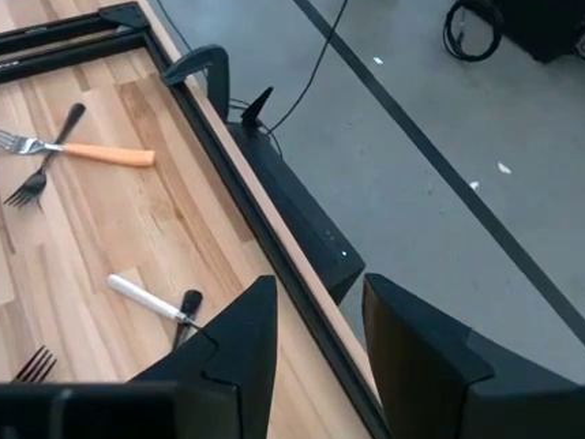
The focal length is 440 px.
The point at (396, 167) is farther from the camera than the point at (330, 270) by 838 mm.
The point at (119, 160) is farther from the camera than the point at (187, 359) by 472 mm.
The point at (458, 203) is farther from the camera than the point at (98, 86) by 1037 mm.
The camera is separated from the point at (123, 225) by 500 mm.
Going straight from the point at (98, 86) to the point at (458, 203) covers 1362 mm.
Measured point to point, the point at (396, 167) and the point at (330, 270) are 943 mm apart.
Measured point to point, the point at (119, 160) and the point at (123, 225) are 90 mm apart.
